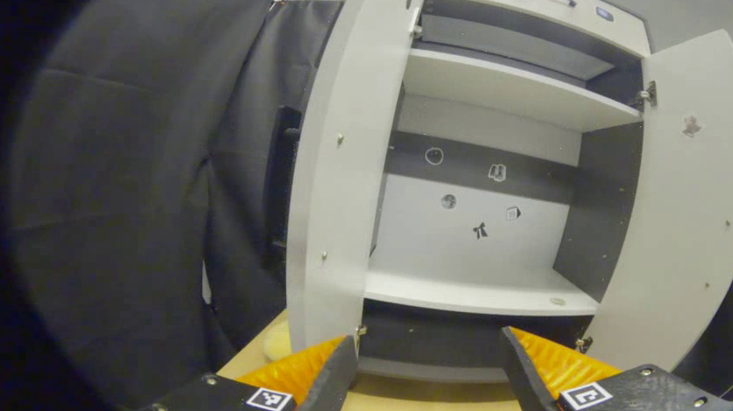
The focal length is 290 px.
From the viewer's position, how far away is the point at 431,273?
0.583 meters

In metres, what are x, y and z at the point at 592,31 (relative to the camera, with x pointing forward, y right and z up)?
(0.303, 0.412, 0.391)

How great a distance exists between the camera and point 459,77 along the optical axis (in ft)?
1.552

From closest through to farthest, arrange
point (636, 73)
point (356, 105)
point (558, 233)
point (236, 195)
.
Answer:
point (356, 105) < point (636, 73) < point (558, 233) < point (236, 195)

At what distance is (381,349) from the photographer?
22.17 inches

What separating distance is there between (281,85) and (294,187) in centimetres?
86.2

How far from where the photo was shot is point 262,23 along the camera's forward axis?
32.43 inches

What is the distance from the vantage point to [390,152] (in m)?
0.695

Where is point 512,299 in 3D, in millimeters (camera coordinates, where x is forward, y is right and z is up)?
(461, 273, -212)

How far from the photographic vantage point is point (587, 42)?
0.346 m

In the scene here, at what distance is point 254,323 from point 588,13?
143.3 centimetres

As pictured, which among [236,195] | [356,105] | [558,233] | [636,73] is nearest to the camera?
[356,105]

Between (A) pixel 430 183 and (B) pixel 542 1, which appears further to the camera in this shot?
(A) pixel 430 183

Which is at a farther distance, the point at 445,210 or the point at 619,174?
the point at 445,210

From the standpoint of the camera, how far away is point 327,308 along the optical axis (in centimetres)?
25.5

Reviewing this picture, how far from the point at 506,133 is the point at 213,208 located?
950 mm

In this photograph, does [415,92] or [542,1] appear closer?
[542,1]

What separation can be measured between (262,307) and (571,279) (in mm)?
987

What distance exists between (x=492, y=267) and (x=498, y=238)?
0.089m

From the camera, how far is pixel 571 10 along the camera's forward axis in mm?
302

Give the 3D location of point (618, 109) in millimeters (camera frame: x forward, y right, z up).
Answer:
(343, 472, 213)

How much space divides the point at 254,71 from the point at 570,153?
106.4cm

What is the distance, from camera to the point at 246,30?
2.551ft
